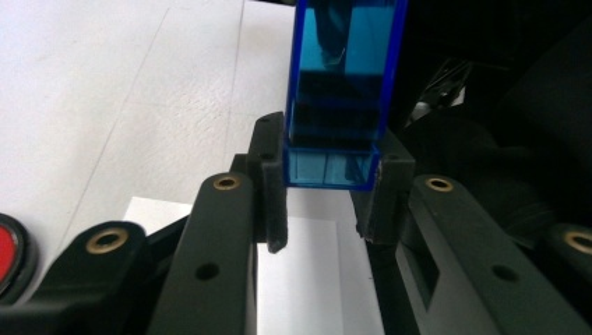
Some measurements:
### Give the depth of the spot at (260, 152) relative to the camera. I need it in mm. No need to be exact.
88 millimeters.

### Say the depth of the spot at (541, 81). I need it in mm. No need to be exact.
252 millimeters.

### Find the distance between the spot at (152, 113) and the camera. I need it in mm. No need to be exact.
264 millimeters.

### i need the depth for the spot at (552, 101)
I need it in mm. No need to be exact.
240 millimeters.

